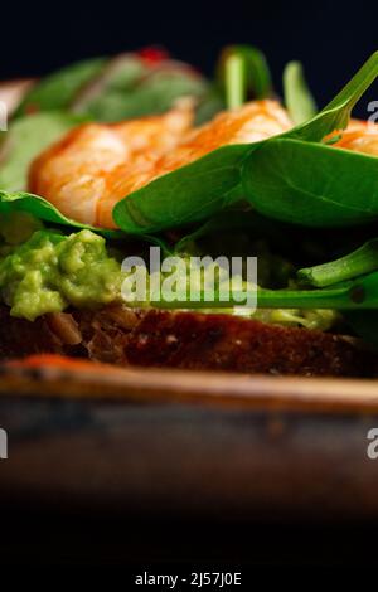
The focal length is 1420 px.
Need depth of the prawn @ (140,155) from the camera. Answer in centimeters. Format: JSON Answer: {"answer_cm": 34.7}
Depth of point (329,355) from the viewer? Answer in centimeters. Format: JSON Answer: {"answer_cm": 29.2}
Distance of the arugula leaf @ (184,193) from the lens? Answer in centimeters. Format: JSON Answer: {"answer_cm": 29.9}
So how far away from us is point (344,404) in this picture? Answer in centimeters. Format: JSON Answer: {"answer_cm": 24.0}
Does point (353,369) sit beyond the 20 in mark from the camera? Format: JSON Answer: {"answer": false}
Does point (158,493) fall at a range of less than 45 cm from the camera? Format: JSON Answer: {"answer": true}
